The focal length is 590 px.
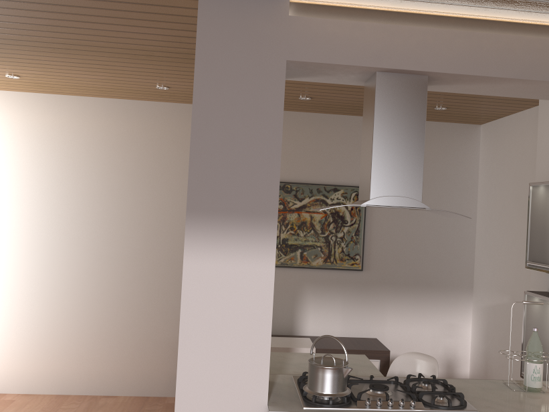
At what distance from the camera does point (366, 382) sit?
301cm

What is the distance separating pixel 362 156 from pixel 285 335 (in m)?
2.99

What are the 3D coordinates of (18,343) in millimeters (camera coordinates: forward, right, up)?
(5410, -2286, -1227)

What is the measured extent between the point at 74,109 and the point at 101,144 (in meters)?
0.39

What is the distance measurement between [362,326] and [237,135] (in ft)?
11.4

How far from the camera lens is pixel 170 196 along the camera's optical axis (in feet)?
18.1

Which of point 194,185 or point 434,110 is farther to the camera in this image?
point 434,110

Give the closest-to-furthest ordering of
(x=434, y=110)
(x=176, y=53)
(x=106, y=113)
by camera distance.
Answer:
(x=176, y=53) < (x=434, y=110) < (x=106, y=113)

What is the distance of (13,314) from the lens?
541 centimetres

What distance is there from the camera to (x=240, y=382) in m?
2.61

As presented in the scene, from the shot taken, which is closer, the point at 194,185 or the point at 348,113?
the point at 194,185

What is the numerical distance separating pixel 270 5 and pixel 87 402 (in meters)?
4.04

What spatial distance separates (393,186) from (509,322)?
9.20 ft

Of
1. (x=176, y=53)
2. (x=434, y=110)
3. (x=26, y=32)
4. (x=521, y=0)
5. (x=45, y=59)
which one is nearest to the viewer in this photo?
(x=521, y=0)

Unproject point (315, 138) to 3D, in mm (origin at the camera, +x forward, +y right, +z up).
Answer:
(5595, 387, 643)

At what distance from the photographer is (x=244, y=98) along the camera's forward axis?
261 cm

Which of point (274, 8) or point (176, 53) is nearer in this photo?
point (274, 8)

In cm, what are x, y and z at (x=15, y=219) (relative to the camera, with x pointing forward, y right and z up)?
(541, -232, -12)

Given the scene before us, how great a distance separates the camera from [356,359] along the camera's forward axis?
4.11 meters

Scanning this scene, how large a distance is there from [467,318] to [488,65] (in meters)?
3.57

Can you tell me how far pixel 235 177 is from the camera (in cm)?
261

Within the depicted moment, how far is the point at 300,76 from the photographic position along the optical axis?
2930 millimetres

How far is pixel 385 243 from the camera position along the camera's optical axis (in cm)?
564
